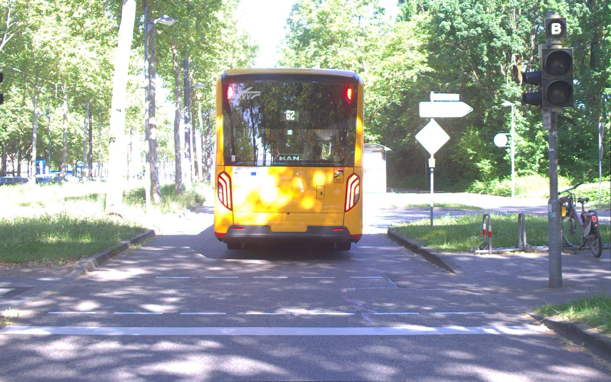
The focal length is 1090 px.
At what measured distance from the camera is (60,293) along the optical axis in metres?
13.8

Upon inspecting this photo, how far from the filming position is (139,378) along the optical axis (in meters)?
8.20

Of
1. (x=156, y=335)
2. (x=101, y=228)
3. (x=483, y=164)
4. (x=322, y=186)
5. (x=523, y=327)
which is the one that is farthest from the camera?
(x=483, y=164)

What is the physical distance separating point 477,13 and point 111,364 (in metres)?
46.8

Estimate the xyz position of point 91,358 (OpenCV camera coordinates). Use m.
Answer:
(-1.75, 1.41, 9.02)

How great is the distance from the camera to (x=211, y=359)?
900cm

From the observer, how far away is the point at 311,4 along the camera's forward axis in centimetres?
5654

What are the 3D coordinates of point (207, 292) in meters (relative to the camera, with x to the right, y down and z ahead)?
(-1.23, 1.35, 14.05)

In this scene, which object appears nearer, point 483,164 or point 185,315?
point 185,315

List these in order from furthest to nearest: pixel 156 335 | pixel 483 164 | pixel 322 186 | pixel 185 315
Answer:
1. pixel 483 164
2. pixel 322 186
3. pixel 185 315
4. pixel 156 335

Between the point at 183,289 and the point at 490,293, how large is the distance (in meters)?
4.05

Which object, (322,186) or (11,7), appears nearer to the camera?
(322,186)

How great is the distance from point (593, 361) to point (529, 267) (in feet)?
24.8

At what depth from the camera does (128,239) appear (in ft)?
71.4

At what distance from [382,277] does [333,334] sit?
18.9 ft

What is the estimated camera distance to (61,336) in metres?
10.3

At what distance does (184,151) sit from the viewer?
168ft

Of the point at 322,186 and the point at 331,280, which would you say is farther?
the point at 322,186

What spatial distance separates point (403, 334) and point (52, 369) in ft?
11.8

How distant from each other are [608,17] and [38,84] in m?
40.3

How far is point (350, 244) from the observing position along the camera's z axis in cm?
1868

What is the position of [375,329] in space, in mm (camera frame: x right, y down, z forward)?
(728, 1428, 10985)

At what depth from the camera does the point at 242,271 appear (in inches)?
673
